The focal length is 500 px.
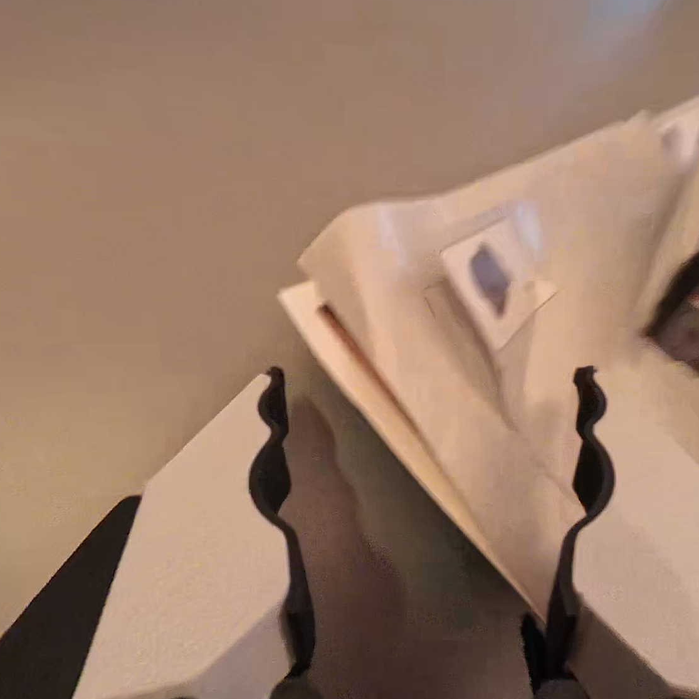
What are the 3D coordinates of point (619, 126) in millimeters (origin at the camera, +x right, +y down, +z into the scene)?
(130, -103, 237)

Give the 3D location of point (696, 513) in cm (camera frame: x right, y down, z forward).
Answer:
(5.8, 2.7, 7.2)

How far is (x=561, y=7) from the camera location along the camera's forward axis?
26.4 centimetres

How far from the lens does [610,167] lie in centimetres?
22.6

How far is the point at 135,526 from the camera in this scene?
86mm

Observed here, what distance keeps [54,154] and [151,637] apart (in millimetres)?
176

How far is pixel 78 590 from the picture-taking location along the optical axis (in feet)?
0.245

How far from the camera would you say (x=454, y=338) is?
0.516ft

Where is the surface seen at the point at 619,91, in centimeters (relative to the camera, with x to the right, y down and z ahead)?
(13.5, -12.5, 25.0)

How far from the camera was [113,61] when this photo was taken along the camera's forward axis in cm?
21.2

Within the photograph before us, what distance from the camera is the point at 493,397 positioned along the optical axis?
0.162m

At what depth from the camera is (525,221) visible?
0.667 feet

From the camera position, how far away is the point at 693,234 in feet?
0.468
